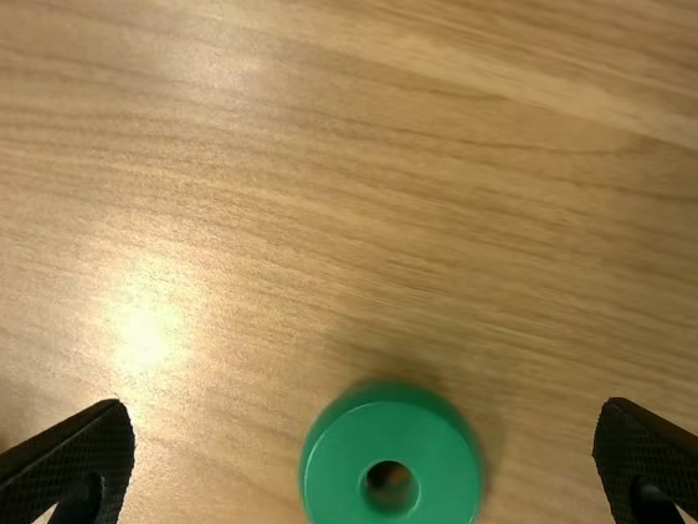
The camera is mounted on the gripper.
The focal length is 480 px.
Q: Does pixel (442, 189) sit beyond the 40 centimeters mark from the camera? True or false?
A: false
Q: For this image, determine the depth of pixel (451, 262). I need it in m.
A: 0.164
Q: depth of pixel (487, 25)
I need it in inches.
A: 6.4
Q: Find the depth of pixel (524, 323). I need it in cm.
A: 16.2
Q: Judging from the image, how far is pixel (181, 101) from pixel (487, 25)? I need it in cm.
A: 11.0
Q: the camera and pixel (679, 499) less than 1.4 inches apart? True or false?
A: false
